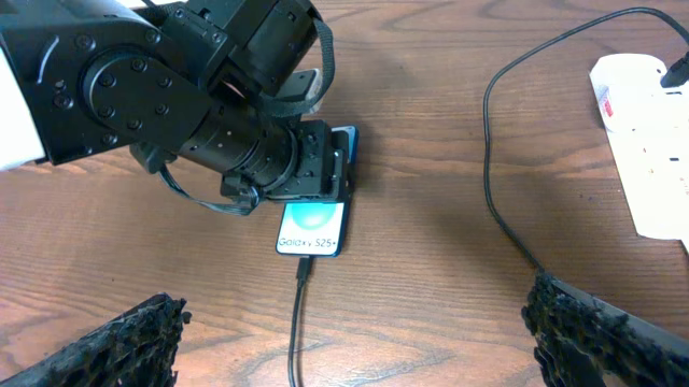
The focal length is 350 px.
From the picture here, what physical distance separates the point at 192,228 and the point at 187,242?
0.056 feet

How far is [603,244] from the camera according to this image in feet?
1.07

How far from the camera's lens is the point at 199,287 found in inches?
14.81

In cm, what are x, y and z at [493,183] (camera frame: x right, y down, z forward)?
(16.2, -0.9, 37.0)

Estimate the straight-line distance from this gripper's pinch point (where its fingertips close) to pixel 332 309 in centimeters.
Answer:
26.1

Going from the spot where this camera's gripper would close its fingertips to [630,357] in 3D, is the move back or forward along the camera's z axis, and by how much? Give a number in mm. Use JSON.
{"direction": "back", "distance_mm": 33}

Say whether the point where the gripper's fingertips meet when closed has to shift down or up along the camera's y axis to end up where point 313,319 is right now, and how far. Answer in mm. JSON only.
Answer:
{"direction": "down", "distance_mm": 91}

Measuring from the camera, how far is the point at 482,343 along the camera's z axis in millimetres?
307

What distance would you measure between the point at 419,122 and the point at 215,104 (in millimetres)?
275

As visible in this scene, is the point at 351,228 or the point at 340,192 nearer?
the point at 340,192

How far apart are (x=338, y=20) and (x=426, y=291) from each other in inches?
16.08

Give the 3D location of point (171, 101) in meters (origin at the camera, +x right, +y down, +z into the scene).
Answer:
(-0.086, -0.046, 0.177)

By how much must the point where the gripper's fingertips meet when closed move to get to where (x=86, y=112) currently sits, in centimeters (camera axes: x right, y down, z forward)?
(-10.9, -6.9, 5.4)

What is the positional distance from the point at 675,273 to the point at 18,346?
0.66 meters

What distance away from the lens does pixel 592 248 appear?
32.5cm

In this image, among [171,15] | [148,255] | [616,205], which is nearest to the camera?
[171,15]

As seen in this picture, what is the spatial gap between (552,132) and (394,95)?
18.6 cm

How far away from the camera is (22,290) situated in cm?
41.3

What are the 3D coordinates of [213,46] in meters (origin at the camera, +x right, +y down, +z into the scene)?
(-0.070, -0.080, 0.192)

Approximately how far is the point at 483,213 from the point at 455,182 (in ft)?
0.14

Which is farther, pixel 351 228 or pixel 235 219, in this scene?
pixel 235 219

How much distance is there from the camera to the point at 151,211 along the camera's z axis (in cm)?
43.1

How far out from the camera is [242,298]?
1.191ft

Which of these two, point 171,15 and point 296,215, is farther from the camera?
point 296,215

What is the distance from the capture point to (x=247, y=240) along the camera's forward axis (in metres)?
0.39

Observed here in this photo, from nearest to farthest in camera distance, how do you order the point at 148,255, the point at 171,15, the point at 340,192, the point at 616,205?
the point at 171,15 → the point at 340,192 → the point at 616,205 → the point at 148,255

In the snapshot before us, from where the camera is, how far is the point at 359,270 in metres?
0.35
